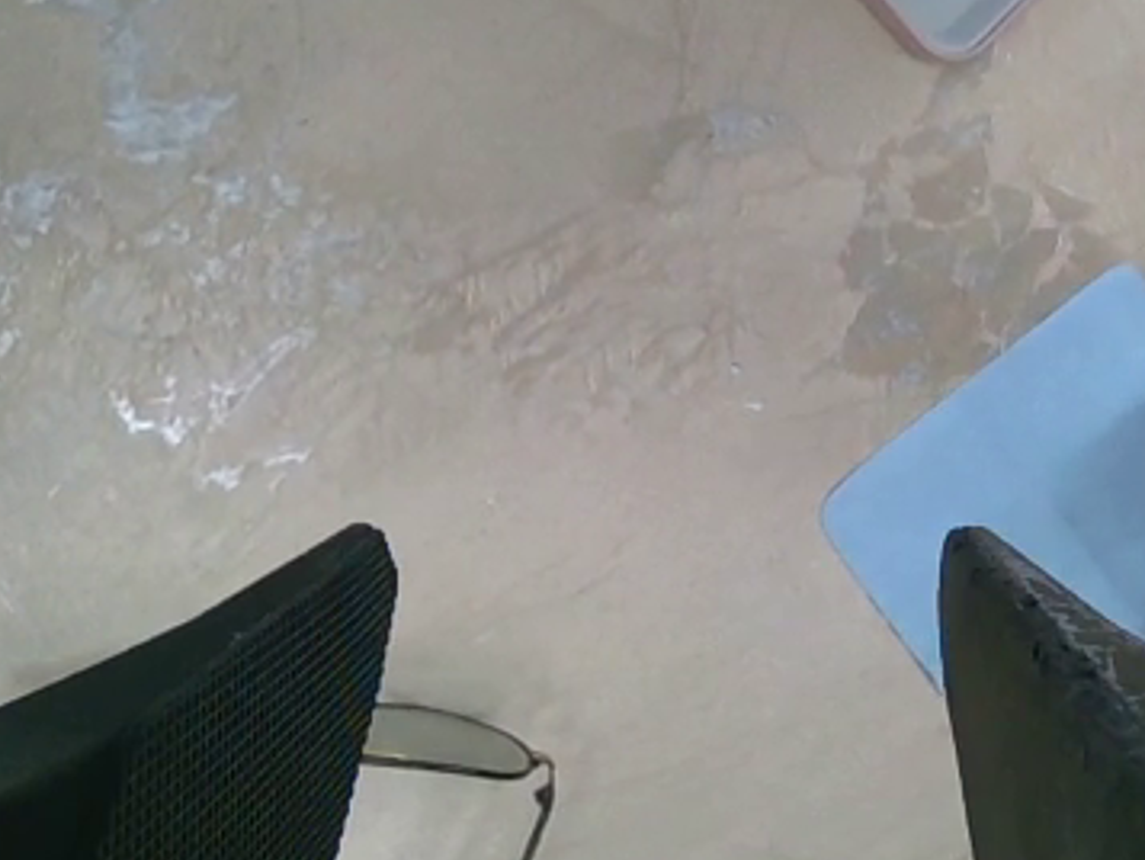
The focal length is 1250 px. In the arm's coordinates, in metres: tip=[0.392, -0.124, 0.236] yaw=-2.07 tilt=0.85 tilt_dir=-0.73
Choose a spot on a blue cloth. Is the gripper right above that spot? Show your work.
Blue cloth: at (1092, 447)
Spot straight below the gripper: (505, 428)
Offset right in the picture ≈ 0.191 m
Offset up in the picture ≈ -0.010 m
Picture right, in the arm's axes = (cos(yaw), sin(yaw)) = (cos(-2.07), sin(-2.07)) = (-0.479, -0.878)
Picture up, in the arm's axes = (-sin(yaw), cos(yaw)) = (0.878, -0.479)
Move = offset right · picture right + offset up · picture up = 0.191 · (-0.479, -0.878) + (-0.010) · (0.878, -0.479) = (-0.100, -0.163) m
Target = tip + move = (0.392, -0.124) + (-0.100, -0.163) = (0.292, -0.287) m
Distance to move = √((-0.100)² + (-0.163)²) = 0.191 m
Lined up (within 0.02 m)? 0.191 ≥ 0.02, so no
